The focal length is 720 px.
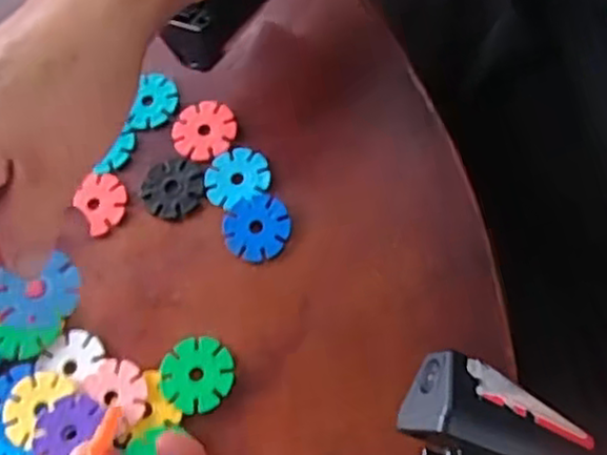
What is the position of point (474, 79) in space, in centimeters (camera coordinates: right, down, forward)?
(9.2, -7.9, 37.0)

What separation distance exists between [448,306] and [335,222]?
67 mm

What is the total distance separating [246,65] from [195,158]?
0.060 m

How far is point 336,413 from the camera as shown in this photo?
320 millimetres

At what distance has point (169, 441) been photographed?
0.273 m

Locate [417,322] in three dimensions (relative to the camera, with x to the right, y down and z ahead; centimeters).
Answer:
(5.3, 4.3, 33.1)

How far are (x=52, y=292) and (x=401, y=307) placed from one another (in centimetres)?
14.8

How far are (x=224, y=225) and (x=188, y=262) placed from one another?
24mm

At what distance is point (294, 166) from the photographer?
0.362 metres

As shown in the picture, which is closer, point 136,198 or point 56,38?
point 56,38

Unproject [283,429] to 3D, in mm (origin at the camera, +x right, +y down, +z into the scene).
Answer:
(-7, 86, 319)

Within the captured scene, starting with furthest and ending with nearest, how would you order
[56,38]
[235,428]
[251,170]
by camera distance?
[251,170] → [235,428] → [56,38]

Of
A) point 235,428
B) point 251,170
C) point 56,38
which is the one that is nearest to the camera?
point 56,38

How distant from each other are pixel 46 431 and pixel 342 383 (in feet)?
0.415

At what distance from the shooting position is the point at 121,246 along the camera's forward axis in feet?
1.190

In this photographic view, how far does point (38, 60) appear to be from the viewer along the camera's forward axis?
244mm

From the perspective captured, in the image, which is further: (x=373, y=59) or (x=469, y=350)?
(x=373, y=59)

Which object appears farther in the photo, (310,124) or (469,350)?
(310,124)

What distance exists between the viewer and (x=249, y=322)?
0.337 metres

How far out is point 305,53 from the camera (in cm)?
38.7

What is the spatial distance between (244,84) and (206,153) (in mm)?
45

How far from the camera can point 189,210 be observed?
359mm

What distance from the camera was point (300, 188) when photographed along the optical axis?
0.357m
